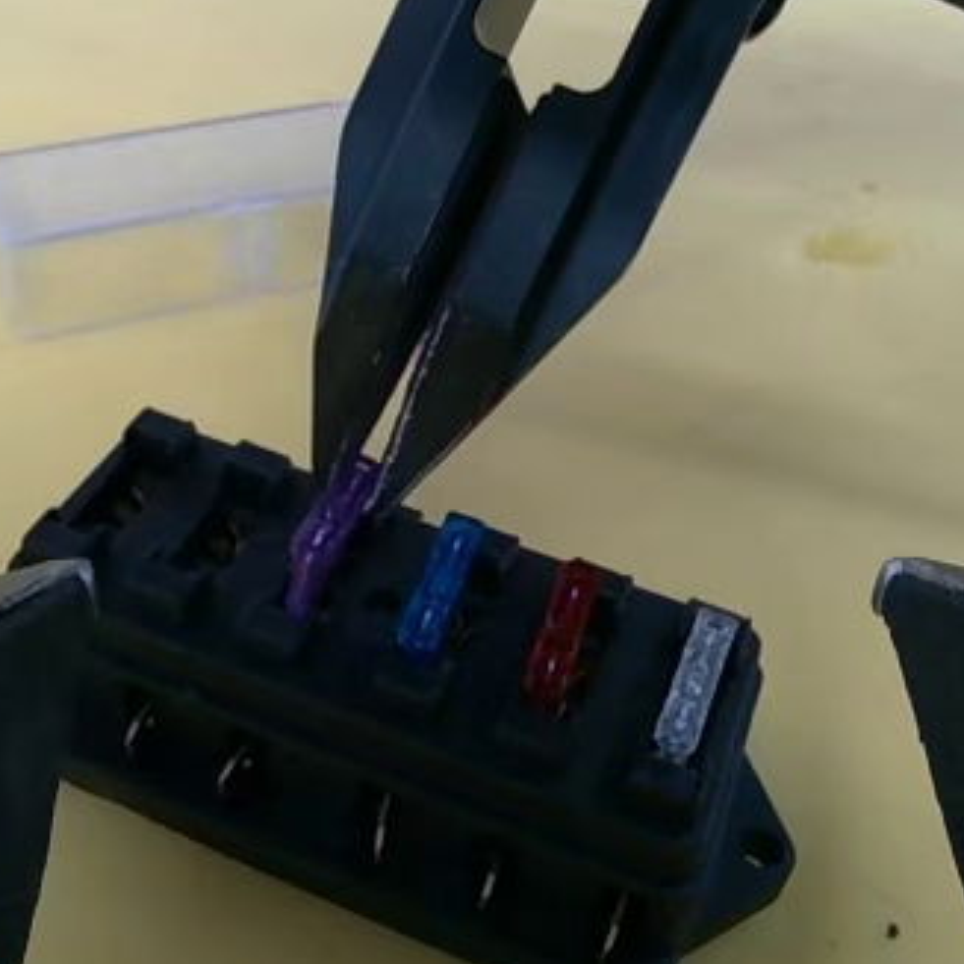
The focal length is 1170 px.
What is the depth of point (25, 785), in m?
0.085
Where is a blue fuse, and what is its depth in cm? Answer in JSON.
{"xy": [425, 620], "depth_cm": 12.4}
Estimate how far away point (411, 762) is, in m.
0.123
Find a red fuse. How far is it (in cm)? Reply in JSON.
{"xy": [549, 673], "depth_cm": 12.2}
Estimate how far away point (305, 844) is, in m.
0.134
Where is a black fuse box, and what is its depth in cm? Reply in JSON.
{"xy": [532, 841], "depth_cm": 11.9}
